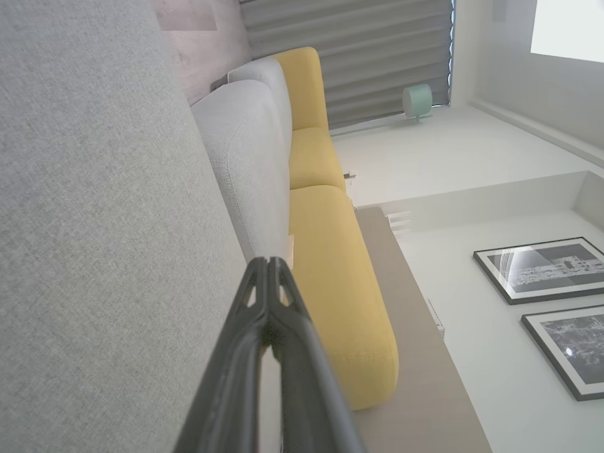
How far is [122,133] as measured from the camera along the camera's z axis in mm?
208

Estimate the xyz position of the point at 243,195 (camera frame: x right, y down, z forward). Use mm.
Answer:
(-132, -69, 687)

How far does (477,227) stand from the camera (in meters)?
2.199

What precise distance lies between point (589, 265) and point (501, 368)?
0.873m

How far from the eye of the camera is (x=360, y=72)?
3.549 meters

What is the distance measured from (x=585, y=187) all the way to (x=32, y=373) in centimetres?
276.7

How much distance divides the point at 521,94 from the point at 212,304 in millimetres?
3581

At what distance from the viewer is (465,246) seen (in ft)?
6.737

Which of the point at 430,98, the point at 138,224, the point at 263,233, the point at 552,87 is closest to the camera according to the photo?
the point at 138,224

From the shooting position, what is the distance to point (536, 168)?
2.192 meters

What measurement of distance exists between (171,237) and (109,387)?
123 mm

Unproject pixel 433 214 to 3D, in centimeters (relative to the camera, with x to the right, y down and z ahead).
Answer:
(88.4, -8.1, 219.4)

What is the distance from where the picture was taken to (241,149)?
727mm

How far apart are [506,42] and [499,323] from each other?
279.6 cm

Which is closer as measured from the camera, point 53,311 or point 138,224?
point 53,311

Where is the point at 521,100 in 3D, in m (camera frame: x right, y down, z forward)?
(1.956, -1.121, 2.952)

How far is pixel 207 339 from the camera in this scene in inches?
11.16

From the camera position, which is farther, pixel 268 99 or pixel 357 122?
pixel 357 122

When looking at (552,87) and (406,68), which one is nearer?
(552,87)

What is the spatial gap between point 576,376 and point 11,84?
1.785 metres

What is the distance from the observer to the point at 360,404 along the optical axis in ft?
3.137

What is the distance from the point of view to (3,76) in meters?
0.125

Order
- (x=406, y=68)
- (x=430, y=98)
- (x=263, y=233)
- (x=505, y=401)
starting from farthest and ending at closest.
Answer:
1. (x=406, y=68)
2. (x=430, y=98)
3. (x=505, y=401)
4. (x=263, y=233)
